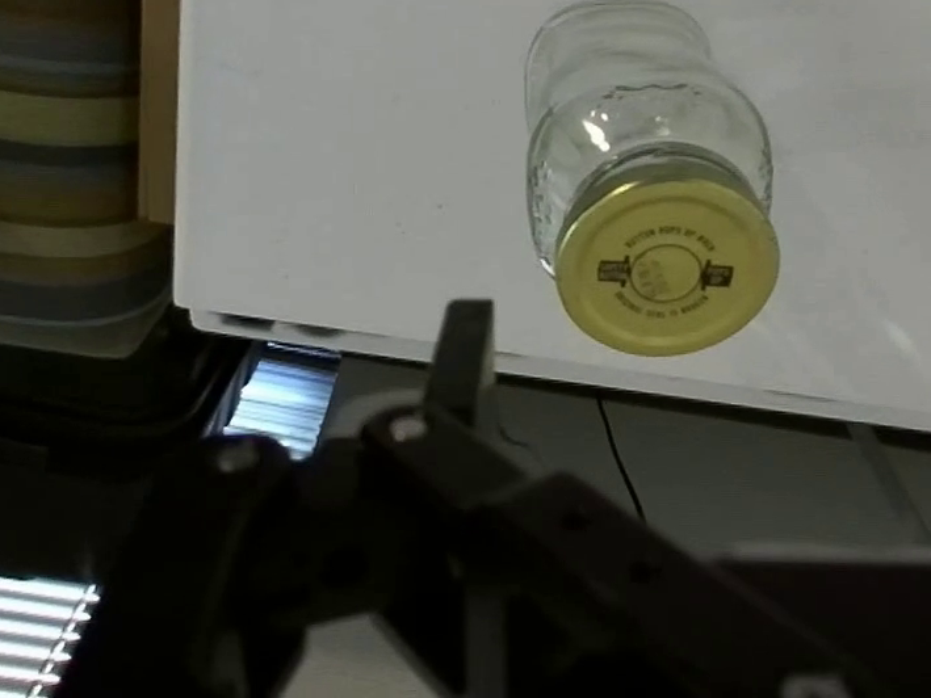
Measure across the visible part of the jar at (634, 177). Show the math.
Actual size: about 7.8 cm
Edges: (528, 185), (771, 167)
Apparent size = sqrt((771 - 528)^2 + (185 - 167)^2) = 244 px
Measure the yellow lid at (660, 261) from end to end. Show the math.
Actual size: about 6.4 cm
Edges: (557, 287), (774, 233)
Apparent size = sqrt((774 - 557)^2 + (287 - 233)^2) = 224 px
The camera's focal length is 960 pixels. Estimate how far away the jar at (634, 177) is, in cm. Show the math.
Distance = focal length * actual size / apparent size = 960 * 7.8 / 244 = 30.7 cm
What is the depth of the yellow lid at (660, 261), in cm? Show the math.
Distance = focal length * actual size / apparent size = 960 * 6.4 / 224 = 27.4 cm
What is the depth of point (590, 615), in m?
0.080
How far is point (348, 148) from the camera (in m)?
0.444
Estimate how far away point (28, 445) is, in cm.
73.8
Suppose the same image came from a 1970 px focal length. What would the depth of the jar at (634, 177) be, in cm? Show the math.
Distance = focal length * actual size / apparent size = 1970 * 7.8 / 244 = 63.0 cm
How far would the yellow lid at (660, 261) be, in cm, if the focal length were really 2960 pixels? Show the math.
Distance = focal length * actual size / apparent size = 2960 * 6.4 / 224 = 84.6 cm
